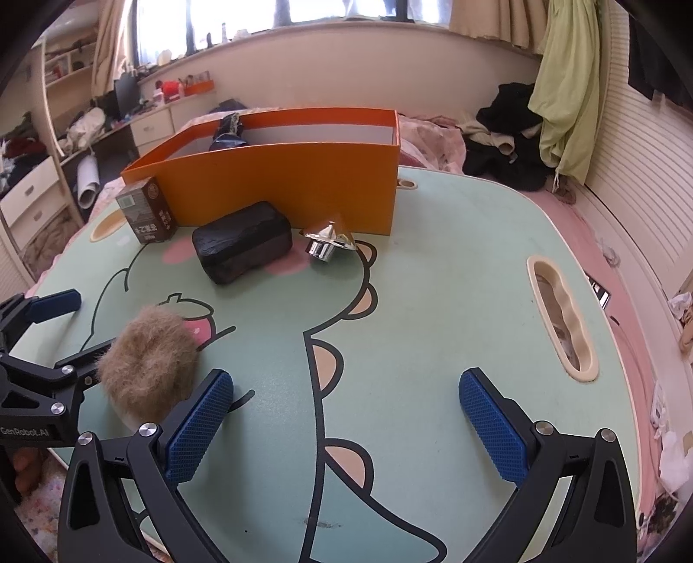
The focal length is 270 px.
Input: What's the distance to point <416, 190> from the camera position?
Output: About 23.8 cm.
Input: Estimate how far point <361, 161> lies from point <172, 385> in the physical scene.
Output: About 15.5 cm.
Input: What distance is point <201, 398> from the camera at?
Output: About 8.2 cm.
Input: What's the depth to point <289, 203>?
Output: About 17.5 cm.
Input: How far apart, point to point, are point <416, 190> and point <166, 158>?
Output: About 26.9 cm.
